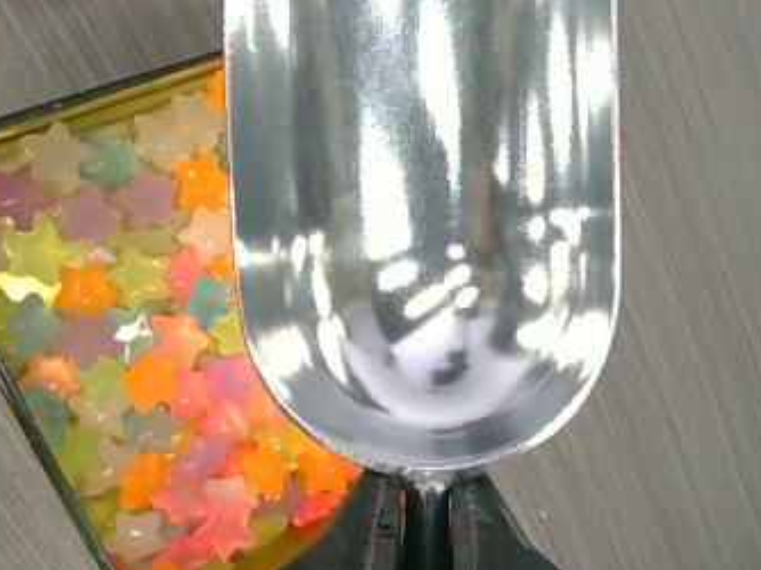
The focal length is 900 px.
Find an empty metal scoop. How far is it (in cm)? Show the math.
Position in the image: (422, 131)
Edges: (265, 378), (598, 373)
Size in pixels = √((598 − 265)² + (378 − 373)²) = 333 px
Physical size ≈ 4.9 cm
Depth = focal length × physical size ÷ size in pixels = 900 × 4.9 ÷ 333 = 13.2 cm
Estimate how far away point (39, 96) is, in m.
0.299
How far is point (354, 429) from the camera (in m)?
0.129
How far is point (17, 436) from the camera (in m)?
0.302
